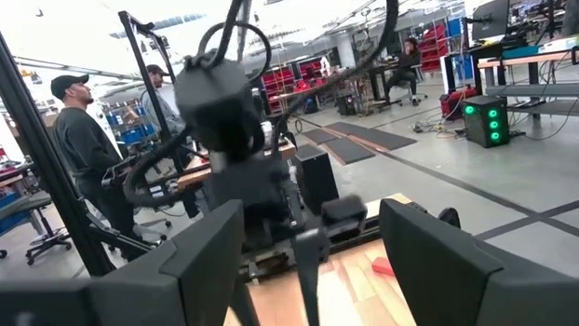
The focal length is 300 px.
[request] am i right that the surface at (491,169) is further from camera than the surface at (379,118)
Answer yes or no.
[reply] no
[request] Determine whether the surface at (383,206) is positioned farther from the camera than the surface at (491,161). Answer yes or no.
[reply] no
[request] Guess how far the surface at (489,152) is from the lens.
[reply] approx. 9.9 feet
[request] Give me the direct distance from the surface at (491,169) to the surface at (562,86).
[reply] approx. 3.2 feet
